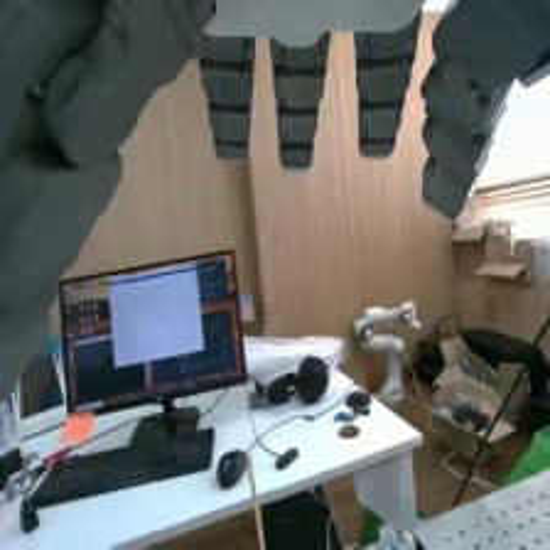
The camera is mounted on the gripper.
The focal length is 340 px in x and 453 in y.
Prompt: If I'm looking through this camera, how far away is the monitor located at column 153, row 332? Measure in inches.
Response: I'd say 40.8 inches.

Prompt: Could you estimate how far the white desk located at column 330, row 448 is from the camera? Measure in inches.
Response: Estimated at 33.0 inches.

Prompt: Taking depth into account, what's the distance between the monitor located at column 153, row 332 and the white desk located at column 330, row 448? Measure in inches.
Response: Best guess: 23.0 inches.

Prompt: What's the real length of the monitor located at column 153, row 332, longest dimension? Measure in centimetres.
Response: Estimated 53.0 centimetres.

